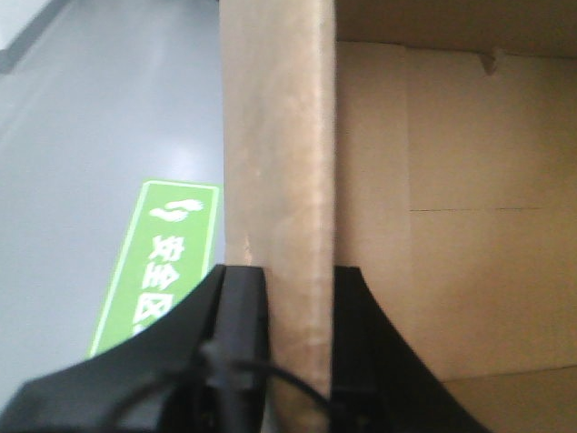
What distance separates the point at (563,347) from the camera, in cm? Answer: 37.1 centimeters
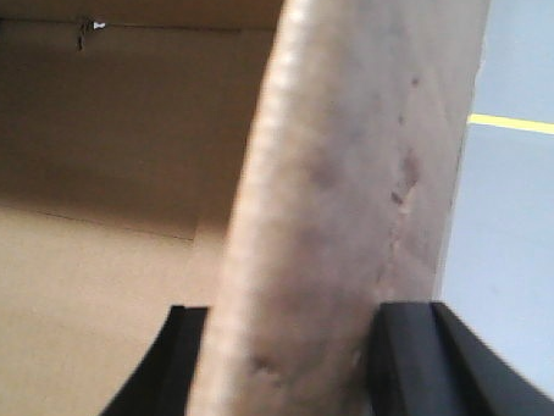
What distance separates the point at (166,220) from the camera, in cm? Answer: 36.4 centimeters
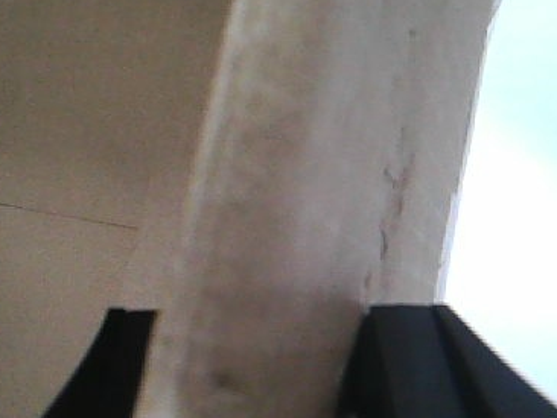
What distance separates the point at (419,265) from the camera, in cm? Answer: 17.6 centimeters
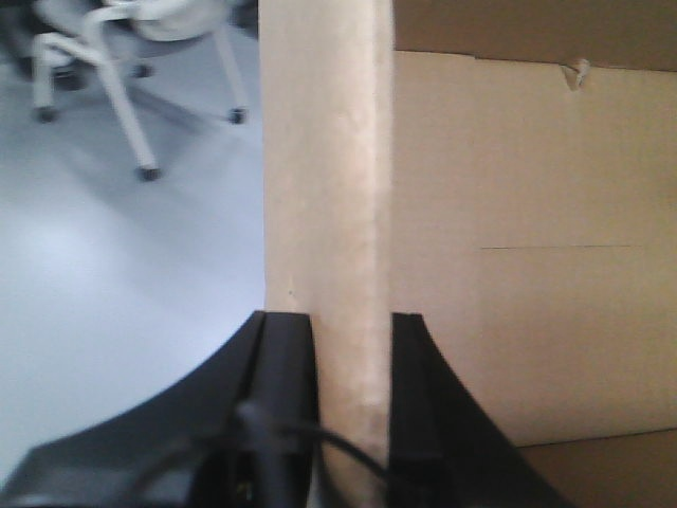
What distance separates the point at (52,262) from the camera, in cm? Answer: 125.1 centimeters
